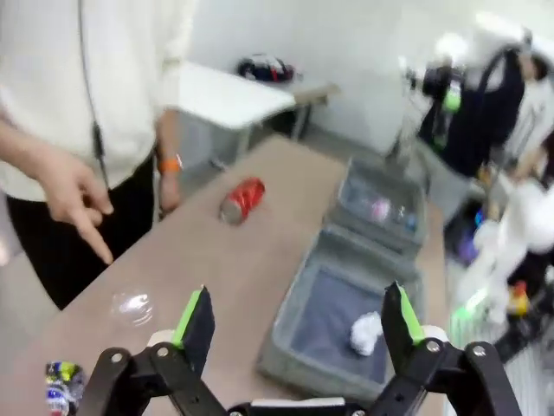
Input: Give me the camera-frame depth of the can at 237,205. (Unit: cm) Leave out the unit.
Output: 61
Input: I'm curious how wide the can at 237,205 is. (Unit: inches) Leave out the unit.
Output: 2
